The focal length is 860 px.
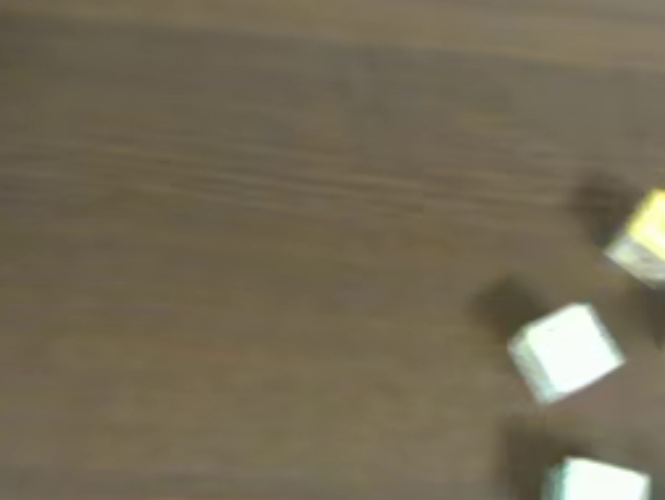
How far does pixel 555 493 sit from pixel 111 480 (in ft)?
0.620

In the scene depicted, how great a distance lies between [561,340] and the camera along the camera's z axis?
0.381m

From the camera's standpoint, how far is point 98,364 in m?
0.393

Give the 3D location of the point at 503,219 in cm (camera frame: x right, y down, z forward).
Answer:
(8.7, -1.6, 43.6)

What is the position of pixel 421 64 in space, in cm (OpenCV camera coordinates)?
(5.0, -10.4, 46.9)

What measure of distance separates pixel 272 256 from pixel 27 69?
0.554 ft

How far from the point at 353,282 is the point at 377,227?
0.105 ft

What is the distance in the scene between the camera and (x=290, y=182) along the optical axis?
1.429 ft

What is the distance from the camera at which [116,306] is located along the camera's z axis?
1.325 ft

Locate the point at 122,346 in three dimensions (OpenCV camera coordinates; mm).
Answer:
(-96, 43, 397)

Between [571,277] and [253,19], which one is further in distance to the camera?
[253,19]

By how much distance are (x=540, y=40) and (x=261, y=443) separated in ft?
0.894

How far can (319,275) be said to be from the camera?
0.417m

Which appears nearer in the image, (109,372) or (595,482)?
(595,482)

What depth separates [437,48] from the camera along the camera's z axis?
1.556ft

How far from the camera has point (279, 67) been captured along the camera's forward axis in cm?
46.2

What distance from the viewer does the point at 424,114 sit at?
0.457 m

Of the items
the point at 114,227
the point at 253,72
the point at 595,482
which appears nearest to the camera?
the point at 595,482

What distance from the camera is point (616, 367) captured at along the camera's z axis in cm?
41.0

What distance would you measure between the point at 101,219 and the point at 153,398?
93 mm

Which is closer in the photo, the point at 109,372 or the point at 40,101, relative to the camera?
the point at 109,372

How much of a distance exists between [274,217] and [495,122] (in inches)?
5.20

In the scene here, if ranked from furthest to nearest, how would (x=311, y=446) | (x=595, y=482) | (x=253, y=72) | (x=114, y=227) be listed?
(x=253, y=72) > (x=114, y=227) > (x=311, y=446) > (x=595, y=482)
